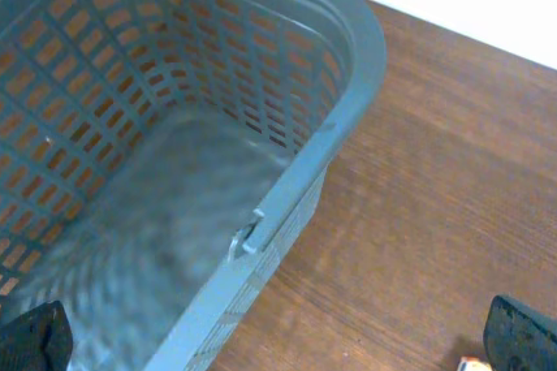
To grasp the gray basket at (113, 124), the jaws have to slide left.
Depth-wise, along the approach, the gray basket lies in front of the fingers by 39.1 centimetres.
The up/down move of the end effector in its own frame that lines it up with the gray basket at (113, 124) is 9.2 centimetres down.
